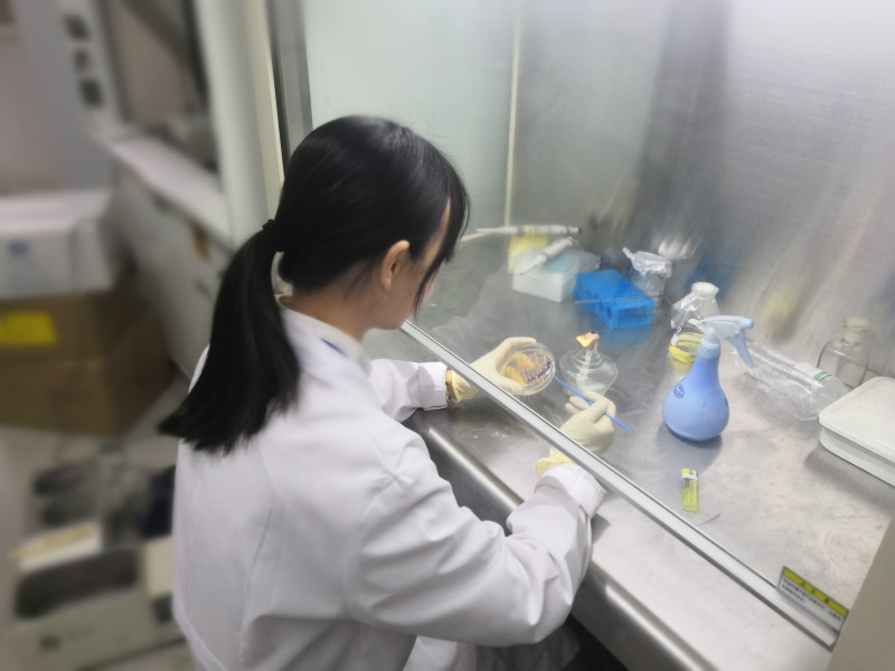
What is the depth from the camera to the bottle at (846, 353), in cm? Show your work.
Edges: (851, 317), (850, 388)
Actual size parallel to the image plane ≈ 13.3 cm
Apparent size = √((851 - 850)² + (388 - 317)²) = 71 px
Focal length ≈ 700 px
Distance from the camera = focal length · actual size / apparent size = 700 · 13.3 / 71 = 131.1 cm
